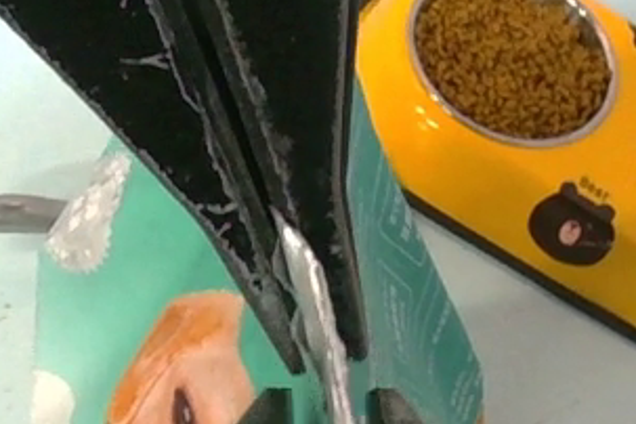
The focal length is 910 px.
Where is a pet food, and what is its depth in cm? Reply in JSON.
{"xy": [513, 61], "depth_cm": 56.5}
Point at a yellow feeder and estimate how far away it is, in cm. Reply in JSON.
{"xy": [557, 202], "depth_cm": 53.3}
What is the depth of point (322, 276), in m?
0.132
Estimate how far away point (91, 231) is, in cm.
27.6
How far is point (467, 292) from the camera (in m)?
0.546
